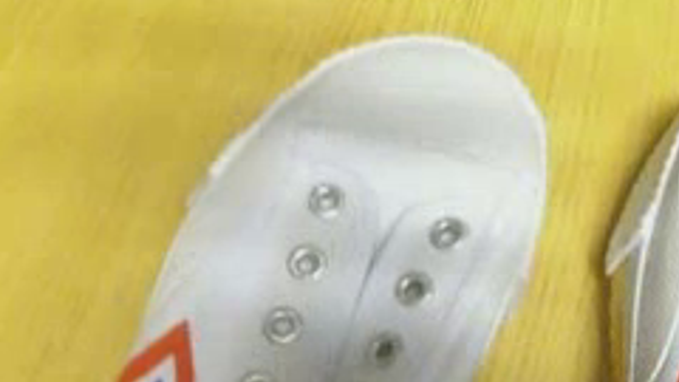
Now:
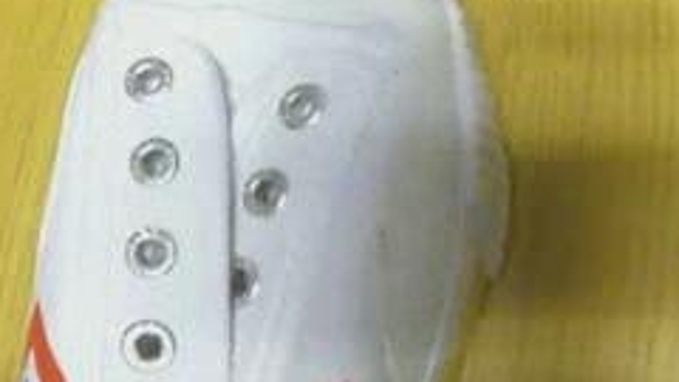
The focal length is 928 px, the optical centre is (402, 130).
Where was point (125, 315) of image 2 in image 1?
out of view
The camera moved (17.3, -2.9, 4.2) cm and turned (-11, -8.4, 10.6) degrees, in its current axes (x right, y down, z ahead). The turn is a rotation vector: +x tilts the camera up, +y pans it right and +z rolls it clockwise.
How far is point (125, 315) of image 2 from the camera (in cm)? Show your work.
In image 1: out of view, so can't triangulate
Estimated depth ~ 15.9 cm
